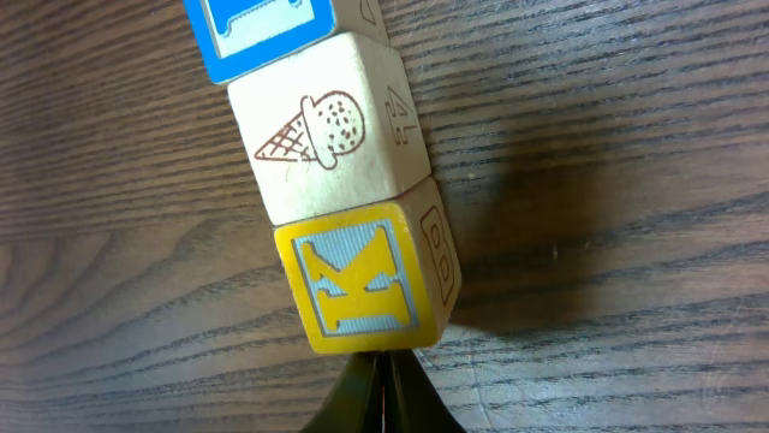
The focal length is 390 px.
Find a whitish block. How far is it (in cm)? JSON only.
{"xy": [325, 110], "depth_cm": 7.3}
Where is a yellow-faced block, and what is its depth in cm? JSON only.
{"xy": [369, 254], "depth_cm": 7.7}
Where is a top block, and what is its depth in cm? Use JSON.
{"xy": [252, 31], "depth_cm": 7.4}
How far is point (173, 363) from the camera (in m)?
0.152
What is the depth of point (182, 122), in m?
0.122
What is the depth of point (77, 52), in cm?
13.0
